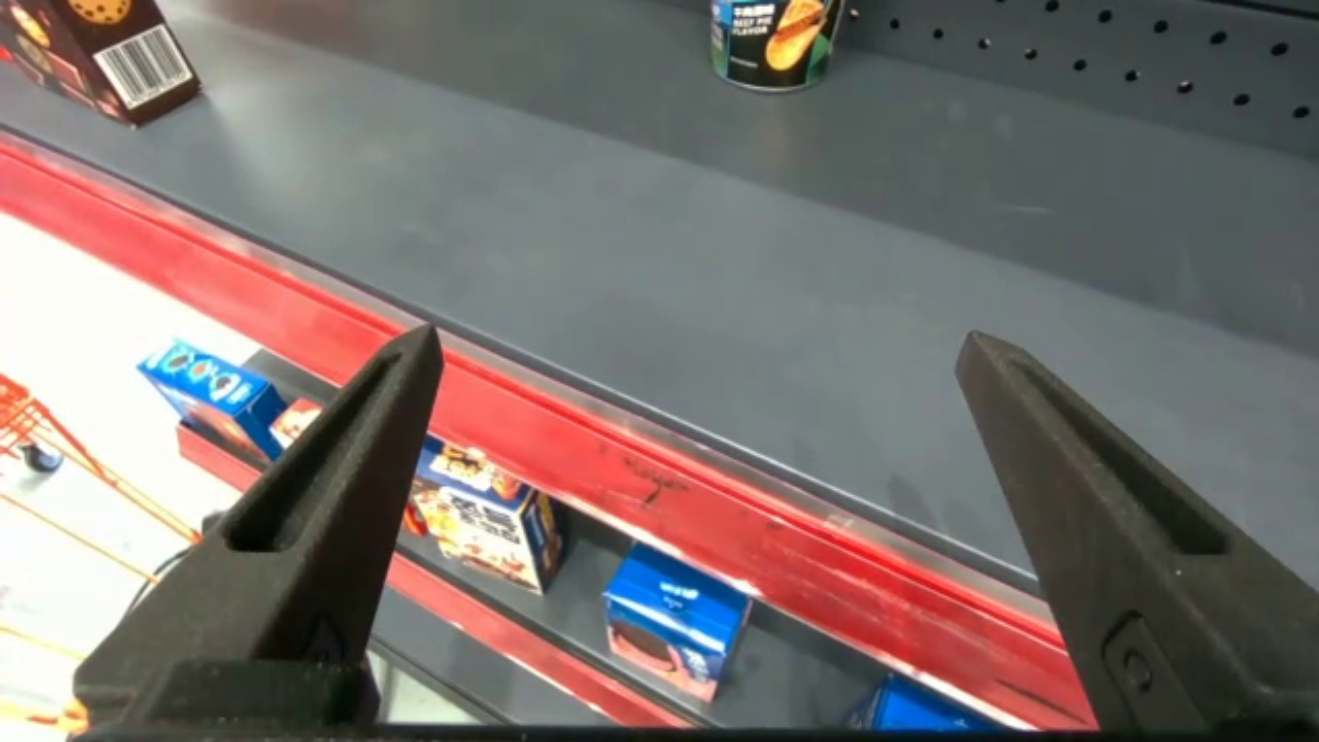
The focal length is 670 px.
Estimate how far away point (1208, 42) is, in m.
0.347
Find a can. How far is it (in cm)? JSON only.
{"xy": [771, 34], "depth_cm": 37.6}
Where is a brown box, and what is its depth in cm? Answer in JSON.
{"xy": [93, 48], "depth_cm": 33.2}
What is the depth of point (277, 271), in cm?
30.4
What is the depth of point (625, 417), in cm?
26.5
